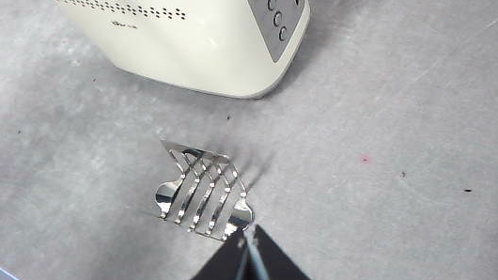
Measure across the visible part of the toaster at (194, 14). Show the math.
True size ≈ 25.4 cm
Endpoints: (66, 14), (309, 14)
Apparent size = 309 - 66 = 243 px
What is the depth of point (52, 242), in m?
0.468
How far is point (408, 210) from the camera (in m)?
0.368
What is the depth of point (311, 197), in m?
0.400
